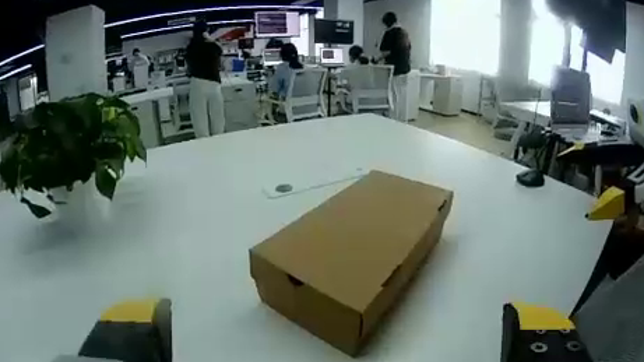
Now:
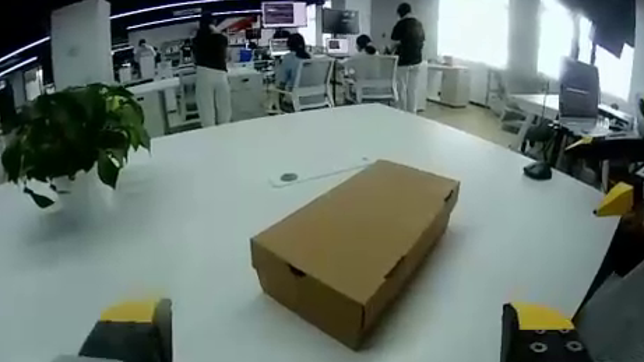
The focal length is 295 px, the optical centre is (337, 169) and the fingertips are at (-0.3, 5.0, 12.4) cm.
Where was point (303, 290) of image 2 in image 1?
[301, 298]
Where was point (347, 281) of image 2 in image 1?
[344, 290]
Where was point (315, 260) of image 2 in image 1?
[311, 269]
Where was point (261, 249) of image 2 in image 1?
[260, 260]
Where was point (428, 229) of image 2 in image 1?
[422, 239]
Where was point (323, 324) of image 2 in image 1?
[321, 332]
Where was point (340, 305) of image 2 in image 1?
[337, 313]
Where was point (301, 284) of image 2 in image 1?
[299, 293]
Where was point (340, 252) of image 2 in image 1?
[337, 262]
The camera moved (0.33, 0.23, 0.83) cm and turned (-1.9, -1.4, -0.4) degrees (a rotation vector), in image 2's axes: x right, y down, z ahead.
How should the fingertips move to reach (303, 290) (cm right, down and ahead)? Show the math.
In image 1: (301, 298)
Lens distortion: small
With the camera's turn undone = (301, 298) rotated by (1.9, 1.4, 0.4) degrees = (308, 286)
Parallax in x = 308 − 303 = 5 px, too small to triangulate
Depth ≈ 29.0 cm
Right of the camera ≈ -3.6 cm
Down from the camera ≈ 12.7 cm
Offset = (right, down, depth) − fingertips = (-3.6, 12.7, 29.0) − (-0.3, 5.0, 12.4) = (-3.3, 7.7, 16.6) cm
Would closing now pinch that exact spot? no
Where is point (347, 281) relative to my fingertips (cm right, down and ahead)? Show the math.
In image 1: (344, 290)
Lens distortion: small
With the camera's turn undone = (344, 290) rotated by (1.9, 1.4, 0.4) degrees = (350, 279)
Parallax in x = 350 − 347 = 3 px, too small to triangulate
Depth ≈ 26.7 cm
Right of the camera ≈ 0.9 cm
Down from the camera ≈ 10.7 cm
Offset = (right, down, depth) − fingertips = (0.9, 10.7, 26.7) − (-0.3, 5.0, 12.4) = (1.2, 5.7, 14.3) cm
Would closing now pinch that exact spot? no
